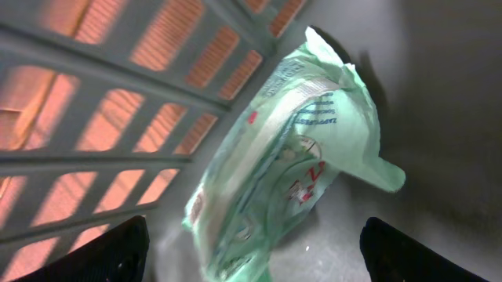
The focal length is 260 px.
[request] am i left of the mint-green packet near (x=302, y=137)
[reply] Yes.
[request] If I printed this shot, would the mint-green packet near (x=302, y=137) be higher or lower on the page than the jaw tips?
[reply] Higher.
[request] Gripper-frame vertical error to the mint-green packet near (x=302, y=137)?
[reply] Up 32 mm.
